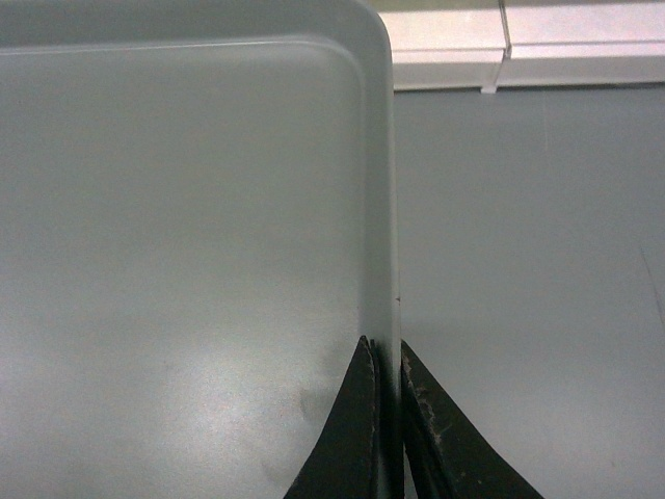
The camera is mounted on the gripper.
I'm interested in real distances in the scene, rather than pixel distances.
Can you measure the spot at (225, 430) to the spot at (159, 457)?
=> 17 mm
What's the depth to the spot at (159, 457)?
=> 99 mm
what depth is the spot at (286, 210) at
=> 122 mm
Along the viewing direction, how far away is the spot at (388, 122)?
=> 112 mm
